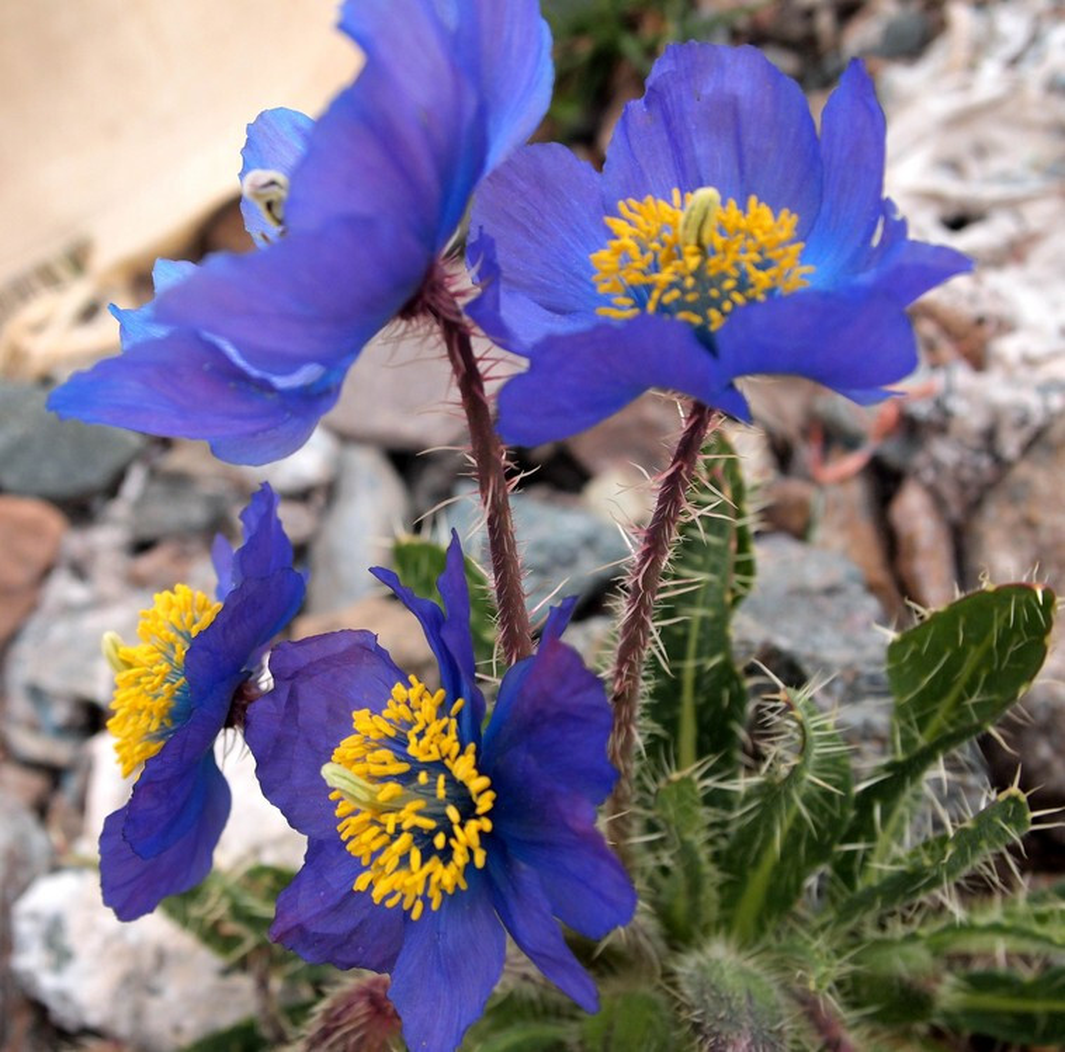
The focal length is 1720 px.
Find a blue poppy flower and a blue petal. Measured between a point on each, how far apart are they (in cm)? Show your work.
Blue poppy flower: at (700, 250), depth ≈ 21.0 cm
Blue petal: at (194, 399), depth ≈ 20.4 cm
Offset across the image ≈ 6.4 cm
Depth offset = 21.0 - 20.4 = 0.6 cm
Total distance = sqrt(offset across the image^2 + depth offset^2) = sqrt(6.4^2 + 0.6^2) = 6.4 cm
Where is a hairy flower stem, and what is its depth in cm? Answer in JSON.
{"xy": [647, 608], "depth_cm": 22.8}
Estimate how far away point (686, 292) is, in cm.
21.1
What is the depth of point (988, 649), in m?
0.270
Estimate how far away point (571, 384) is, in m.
0.192
